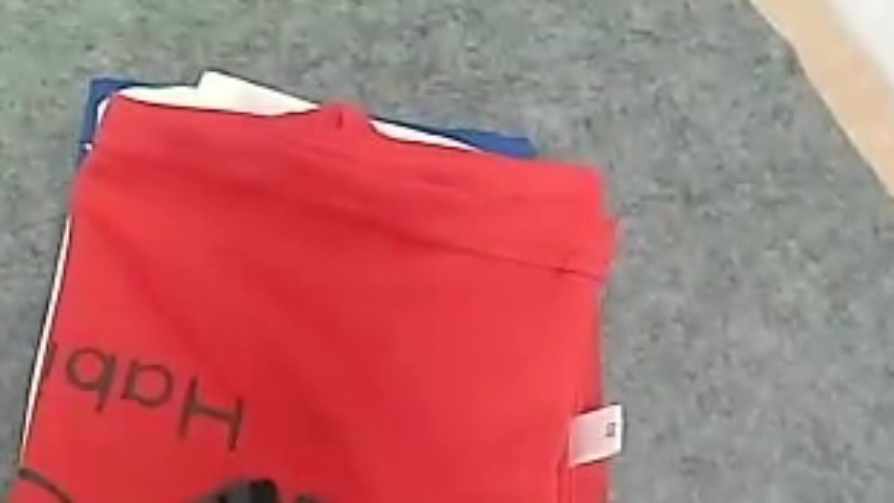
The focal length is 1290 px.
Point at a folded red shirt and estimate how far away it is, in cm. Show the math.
Position in the image: (320, 398)
Edge pixels: (38, 342), (603, 389)
Size in the image = √((603 - 38)² + (389 - 342)²) = 567 px
Actual size ≈ 15.4 cm
Distance = focal length × actual size / size in the image = 1290 × 15.4 / 567 = 35.0 cm
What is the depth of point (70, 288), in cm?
34.7
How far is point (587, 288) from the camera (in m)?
0.360
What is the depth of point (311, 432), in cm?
34.2
